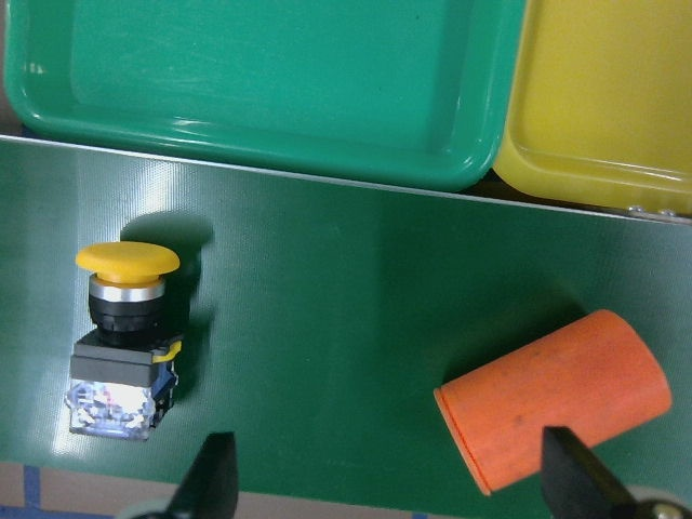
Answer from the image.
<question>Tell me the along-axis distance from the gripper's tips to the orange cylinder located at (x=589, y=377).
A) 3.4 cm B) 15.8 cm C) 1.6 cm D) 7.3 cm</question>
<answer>A</answer>
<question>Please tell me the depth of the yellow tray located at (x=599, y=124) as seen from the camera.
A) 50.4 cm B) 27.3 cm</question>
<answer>B</answer>
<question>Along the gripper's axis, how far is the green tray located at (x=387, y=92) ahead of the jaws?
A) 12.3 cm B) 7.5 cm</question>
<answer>A</answer>
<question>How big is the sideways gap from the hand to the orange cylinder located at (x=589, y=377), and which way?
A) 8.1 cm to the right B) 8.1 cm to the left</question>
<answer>A</answer>
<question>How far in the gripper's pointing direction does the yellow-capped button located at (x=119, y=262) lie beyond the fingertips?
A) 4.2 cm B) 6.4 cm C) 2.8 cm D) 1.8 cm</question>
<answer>A</answer>
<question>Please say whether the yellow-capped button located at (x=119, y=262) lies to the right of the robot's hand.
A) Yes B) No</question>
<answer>B</answer>
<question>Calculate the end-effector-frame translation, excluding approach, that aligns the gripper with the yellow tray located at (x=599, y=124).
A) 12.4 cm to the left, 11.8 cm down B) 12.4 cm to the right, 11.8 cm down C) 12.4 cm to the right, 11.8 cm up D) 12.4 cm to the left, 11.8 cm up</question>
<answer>C</answer>
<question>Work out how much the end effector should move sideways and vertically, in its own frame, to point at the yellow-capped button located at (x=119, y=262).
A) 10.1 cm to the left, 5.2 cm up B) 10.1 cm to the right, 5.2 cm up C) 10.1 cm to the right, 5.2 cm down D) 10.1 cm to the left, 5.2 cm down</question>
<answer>A</answer>
